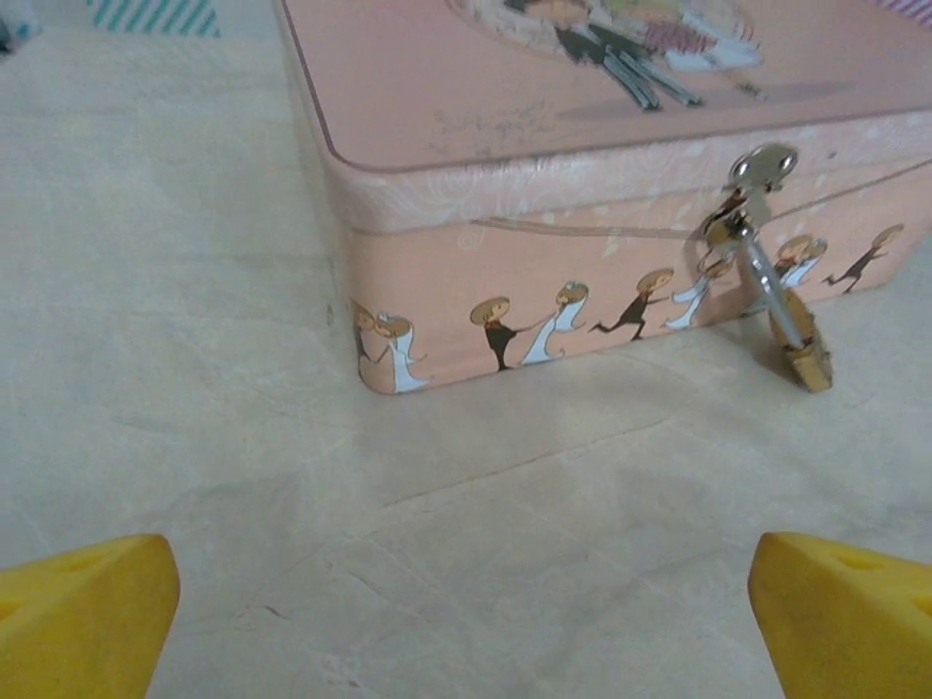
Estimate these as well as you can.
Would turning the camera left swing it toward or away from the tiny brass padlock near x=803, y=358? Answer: away from
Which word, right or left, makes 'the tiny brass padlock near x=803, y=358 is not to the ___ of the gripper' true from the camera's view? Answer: left
